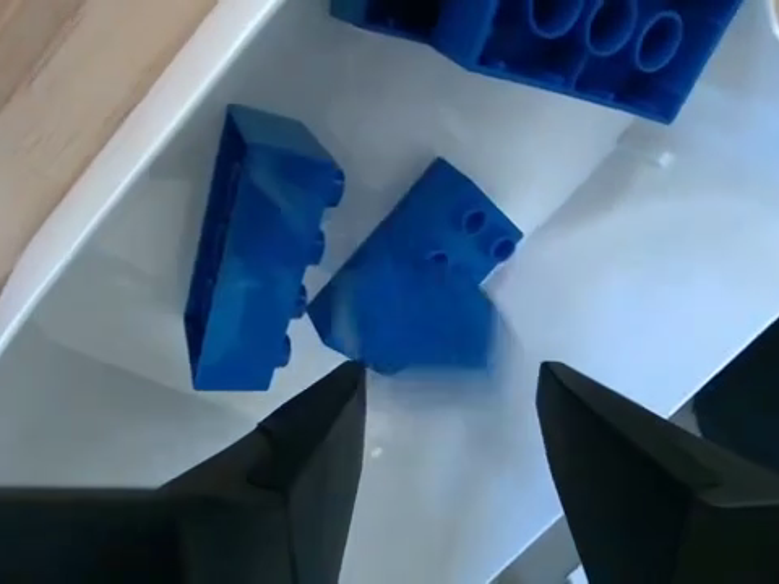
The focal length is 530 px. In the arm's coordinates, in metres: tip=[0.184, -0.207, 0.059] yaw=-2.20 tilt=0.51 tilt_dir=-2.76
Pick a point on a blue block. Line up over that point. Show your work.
Blue block: pixel (426, 278)
Spot straight below the gripper: (346, 238)
Offset right in the picture ≈ 0.018 m
Offset up in the picture ≈ -0.008 m
Picture right, in the arm's axes = (cos(yaw), sin(yaw)) = (cos(-2.20), sin(-2.20)) = (-0.589, -0.808)
Picture up, in the arm's axes = (-sin(yaw), cos(yaw)) = (0.808, -0.589)
Move = offset right × picture right + offset up × picture up = 0.018 × (-0.589, -0.808) + (-0.008) × (0.808, -0.589) = (-0.017, -0.010) m
Goal = tip + move = (0.184, -0.207) + (-0.017, -0.010) = (0.167, -0.217) m
Distance to move = √((-0.017)² + (-0.010)²) = 0.01972 m
Lined up already (within 0.02 m)? 0.01972 < 0.02, so yes
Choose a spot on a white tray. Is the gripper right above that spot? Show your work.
White tray: pixel (734, 244)
Spot straight below the gripper: (346, 238)
Offset right in the picture ≈ 0.098 m
Offset up in the picture ≈ 0.005 m
Picture right, in the arm's axes = (cos(yaw), sin(yaw)) = (cos(-2.20), sin(-2.20)) = (-0.589, -0.808)
Picture up, in the arm's axes = (-sin(yaw), cos(yaw)) = (0.808, -0.589)
Move = offset right × picture right + offset up × picture up = 0.098 × (-0.589, -0.808) + 0.005 × (0.808, -0.589) = (-0.054, -0.082) m
Goal = tip + move = (0.184, -0.207) + (-0.054, -0.082) = (0.130, -0.289) m
Distance to move = √((-0.054)² + (-0.082)²) = 0.098 m
Lined up (within 0.02 m)? 0.098 ≥ 0.02, so no
